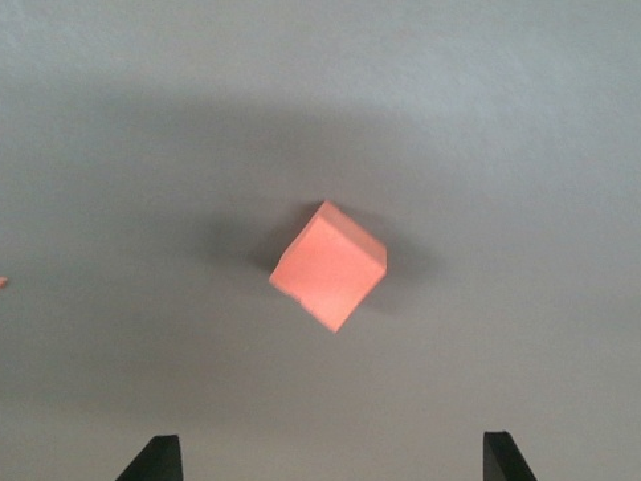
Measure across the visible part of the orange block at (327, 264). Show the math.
Physical span ≈ 6.3 cm
Edges: (296, 239), (365, 294)
Apparent span = √((365 − 296)² + (294 − 239)²) = 88 px
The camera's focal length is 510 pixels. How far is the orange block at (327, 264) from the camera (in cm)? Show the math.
Depth = focal length × physical span / apparent span = 510 × 6.3 / 88 = 36.5 cm
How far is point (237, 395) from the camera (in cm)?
46.4
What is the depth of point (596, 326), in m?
0.43
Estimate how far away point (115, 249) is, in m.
0.43
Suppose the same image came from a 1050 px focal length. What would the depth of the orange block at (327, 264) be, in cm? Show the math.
Depth = focal length × physical span / apparent span = 1050 × 6.3 / 88 = 75.2 cm
